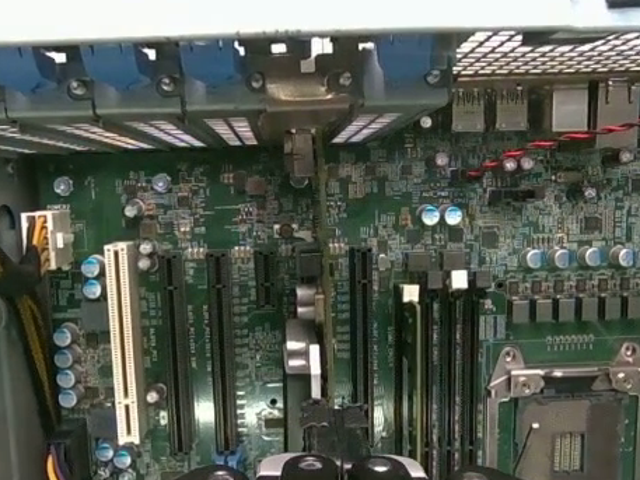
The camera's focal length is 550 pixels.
How much larger is the depth of point <397, 186> than that of point <489, 70>? Report lengths in meters. Number only.
0.043

Note to self: check how much farther point <220, 144> is from the camera than point <230, 10>. Report lengths in meters. Number only.
0.135

Point <227, 3> further away than point <597, 107>? (yes/no)
no

how far away is point <268, 200> from the camera in this shot
Report lengths in meters. Number only.
0.238

how far is it point <220, 144> to point <268, 200>
Report lengths in meters. Number only.
0.033

